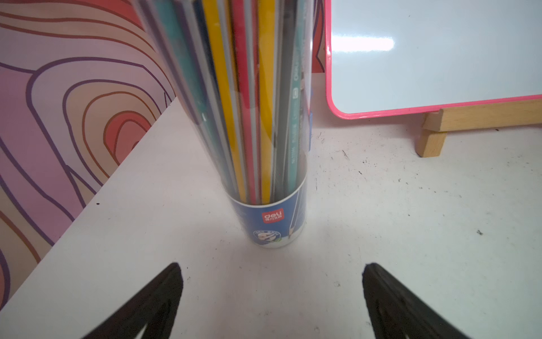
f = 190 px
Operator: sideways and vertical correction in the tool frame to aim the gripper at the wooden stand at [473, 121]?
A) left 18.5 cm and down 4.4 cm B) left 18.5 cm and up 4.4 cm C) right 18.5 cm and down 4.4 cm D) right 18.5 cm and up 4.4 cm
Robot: D)
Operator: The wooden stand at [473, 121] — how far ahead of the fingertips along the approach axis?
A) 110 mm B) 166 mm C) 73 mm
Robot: A)
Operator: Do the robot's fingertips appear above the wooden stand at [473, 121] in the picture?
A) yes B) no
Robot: B)
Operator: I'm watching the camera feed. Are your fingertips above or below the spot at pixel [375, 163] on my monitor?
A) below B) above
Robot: A)
